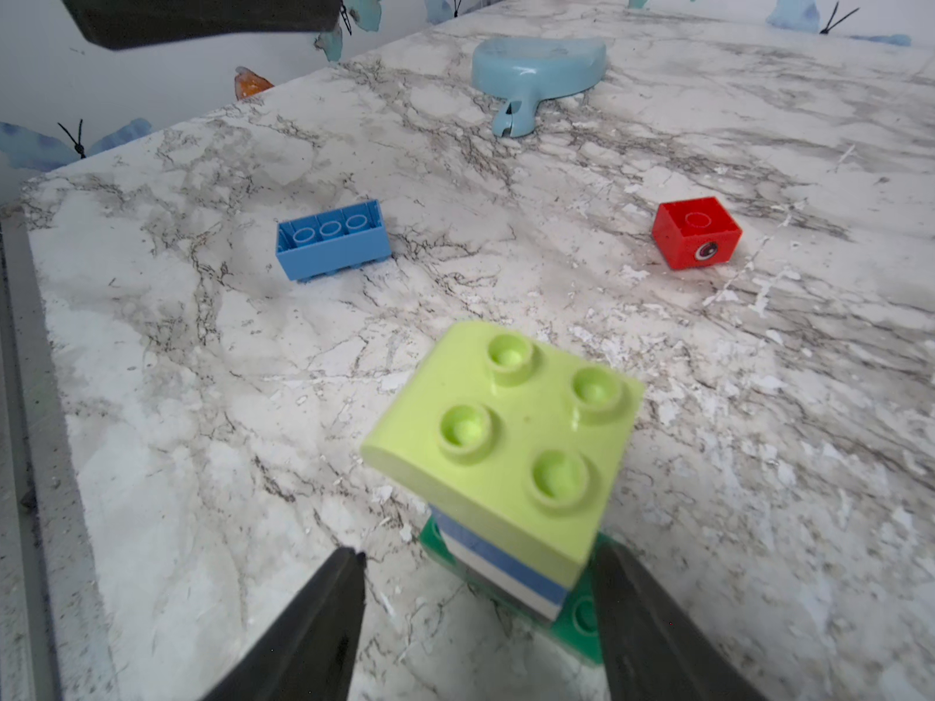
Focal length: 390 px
Prompt: distance left right from fingers to the green brick near column 506, row 427 in centimeters?
Response: 0.6 centimetres to the right

Prompt: Which vertical way does the arm shift, in its camera's picture, to aim straight at the green brick near column 506, row 427?
A: down B: up
Response: B: up

